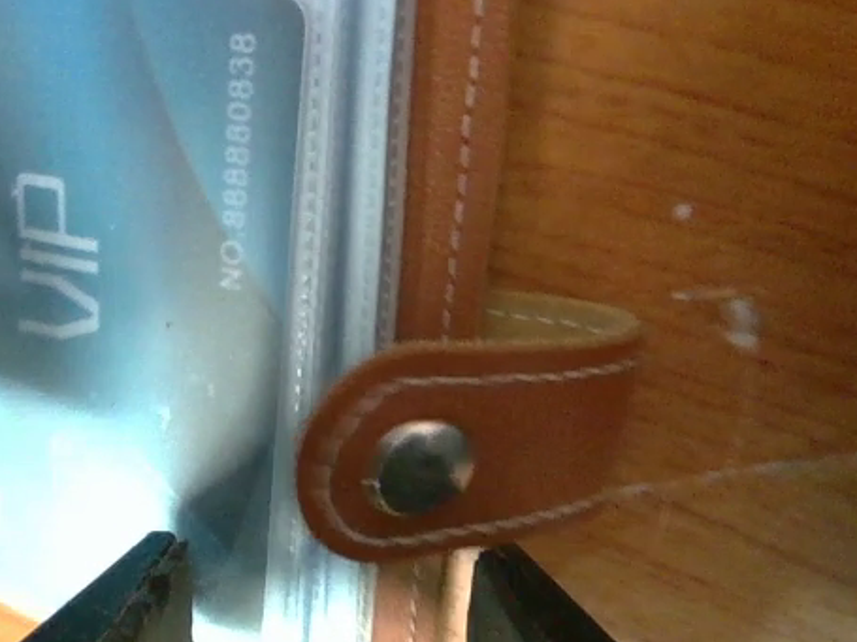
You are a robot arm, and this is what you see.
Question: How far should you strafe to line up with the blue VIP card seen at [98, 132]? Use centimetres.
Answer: It comes to 2.7cm left.

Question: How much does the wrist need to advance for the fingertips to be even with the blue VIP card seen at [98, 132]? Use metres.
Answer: The blue VIP card seen at [98, 132] is 0.012m ahead.

